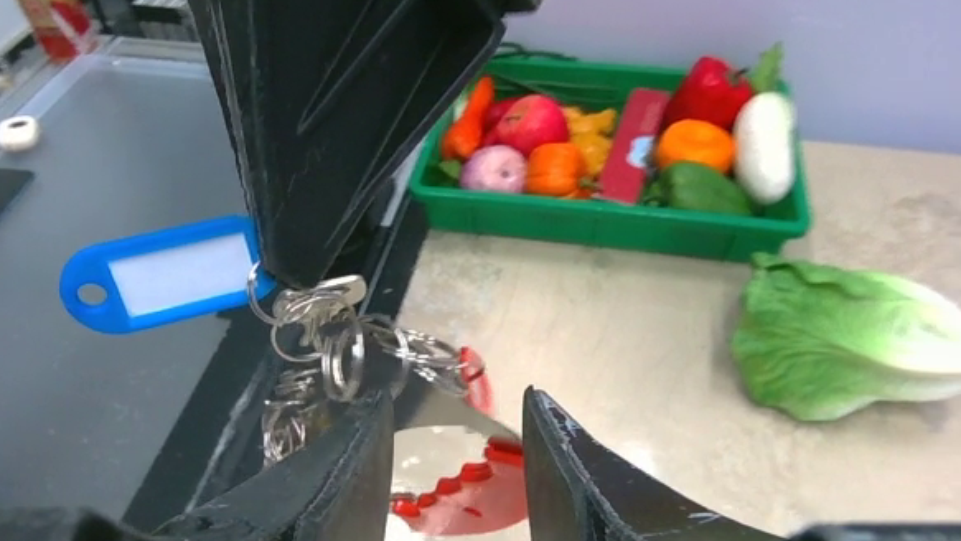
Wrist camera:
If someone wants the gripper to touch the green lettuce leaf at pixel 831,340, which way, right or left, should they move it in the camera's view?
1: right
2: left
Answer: 1
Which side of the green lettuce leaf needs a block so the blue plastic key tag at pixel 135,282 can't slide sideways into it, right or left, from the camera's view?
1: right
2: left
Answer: 2
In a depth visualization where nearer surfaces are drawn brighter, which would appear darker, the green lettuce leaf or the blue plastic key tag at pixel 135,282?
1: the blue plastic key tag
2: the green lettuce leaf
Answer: 2
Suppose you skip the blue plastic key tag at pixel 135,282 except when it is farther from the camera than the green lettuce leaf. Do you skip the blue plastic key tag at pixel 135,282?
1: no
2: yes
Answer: 2
